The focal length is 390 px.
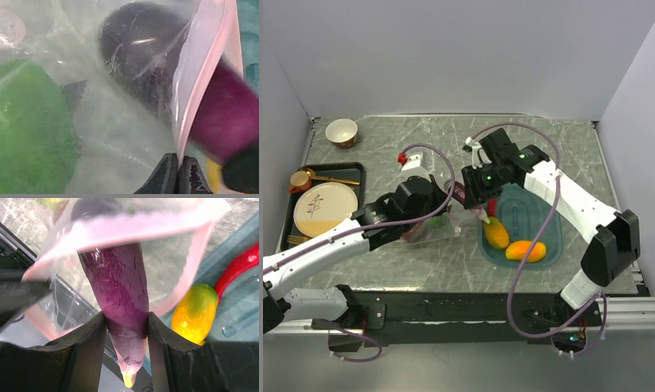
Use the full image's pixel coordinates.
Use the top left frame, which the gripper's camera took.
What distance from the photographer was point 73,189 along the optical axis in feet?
1.12

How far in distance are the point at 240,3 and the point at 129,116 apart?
19.4cm

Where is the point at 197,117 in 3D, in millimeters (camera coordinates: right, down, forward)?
(32, 9, 179)

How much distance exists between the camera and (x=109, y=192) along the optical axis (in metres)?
0.35

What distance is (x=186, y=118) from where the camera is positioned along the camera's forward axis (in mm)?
144

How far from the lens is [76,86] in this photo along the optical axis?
358 mm

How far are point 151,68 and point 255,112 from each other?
5.9cm

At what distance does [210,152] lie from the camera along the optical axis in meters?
0.18

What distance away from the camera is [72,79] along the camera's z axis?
359mm

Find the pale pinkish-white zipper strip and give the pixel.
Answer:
(205, 46)

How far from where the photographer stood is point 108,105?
0.37 m

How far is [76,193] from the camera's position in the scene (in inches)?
13.50

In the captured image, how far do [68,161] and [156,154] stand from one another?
8.7cm

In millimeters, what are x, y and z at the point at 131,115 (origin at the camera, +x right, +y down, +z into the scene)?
(3, 18, 373)
